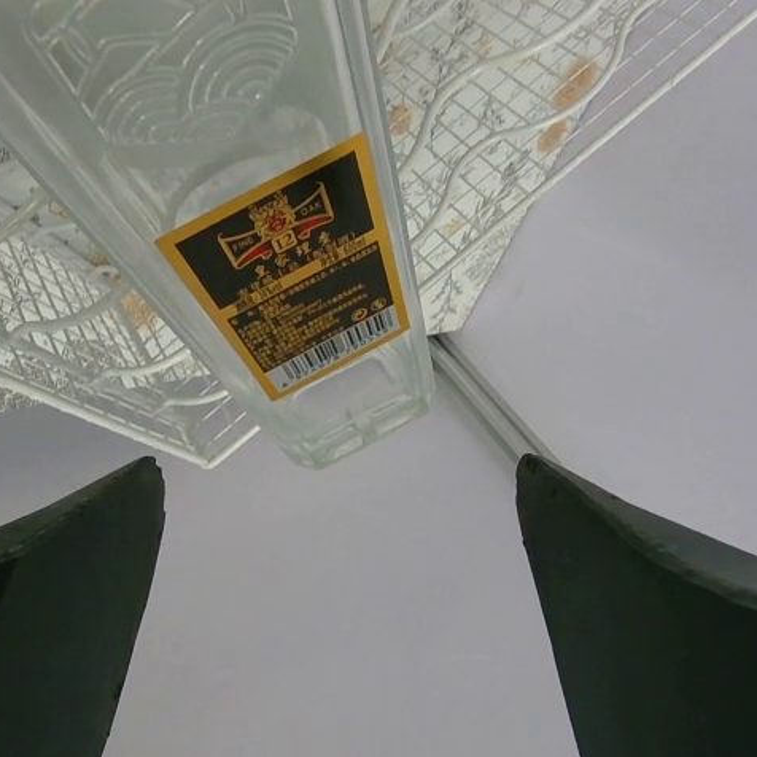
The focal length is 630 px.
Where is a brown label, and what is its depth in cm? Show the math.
Position in the image: (290, 269)
Edges: (214, 321), (386, 231)
Apparent size = √((386 - 214)² + (321 - 231)²) = 194 px
Physical size ≈ 4.8 cm
Depth = focal length · physical size / apparent size = 630 · 4.8 / 194 = 15.6 cm
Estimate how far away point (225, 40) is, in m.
0.11
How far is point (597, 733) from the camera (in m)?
0.10
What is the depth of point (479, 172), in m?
0.48
